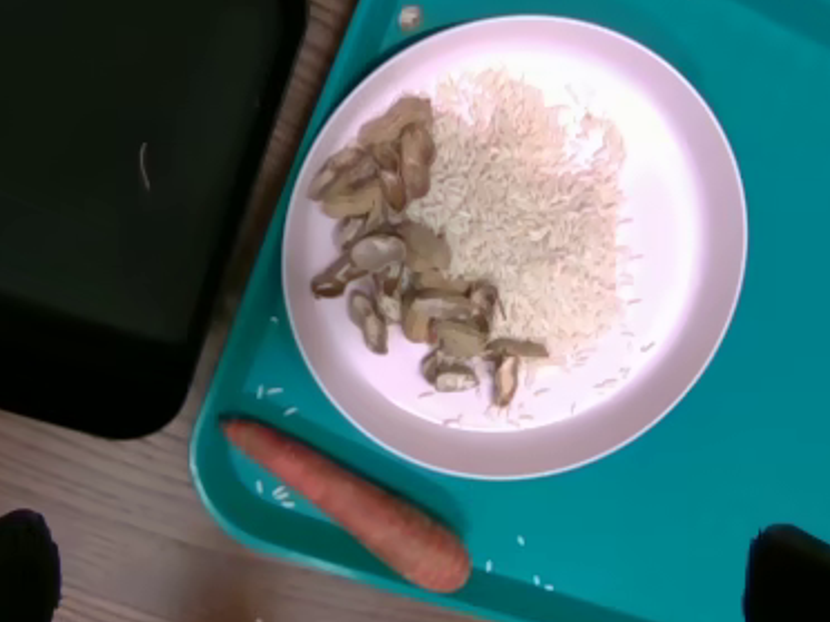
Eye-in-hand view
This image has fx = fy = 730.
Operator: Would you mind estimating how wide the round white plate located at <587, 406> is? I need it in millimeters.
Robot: 187 mm
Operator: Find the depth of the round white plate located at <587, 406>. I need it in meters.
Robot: 0.323 m
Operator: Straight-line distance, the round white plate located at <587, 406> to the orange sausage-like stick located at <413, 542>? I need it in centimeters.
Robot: 9.7 cm
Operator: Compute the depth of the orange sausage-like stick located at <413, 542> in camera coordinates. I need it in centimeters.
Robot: 30.9 cm
